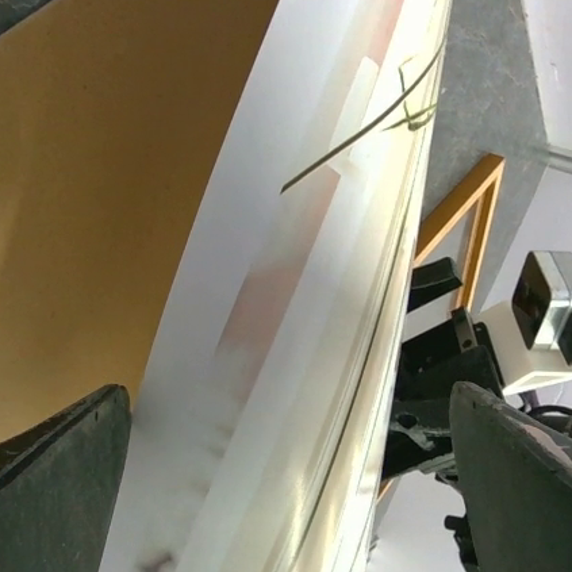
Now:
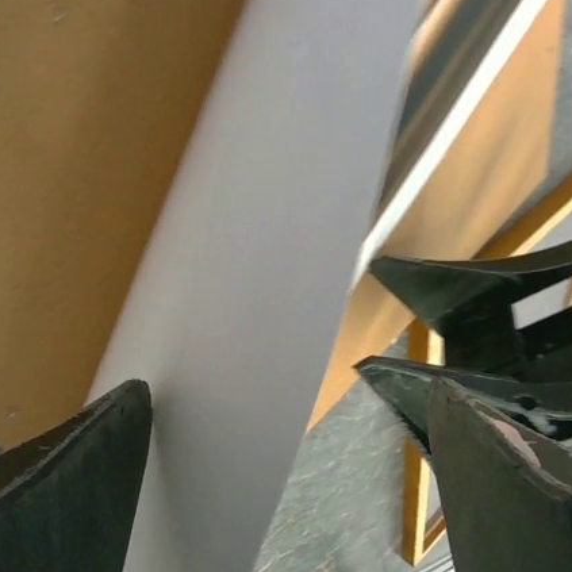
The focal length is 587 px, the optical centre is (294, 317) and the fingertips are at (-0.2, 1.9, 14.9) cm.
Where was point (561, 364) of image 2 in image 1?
[440, 378]
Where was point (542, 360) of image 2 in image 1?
[423, 375]
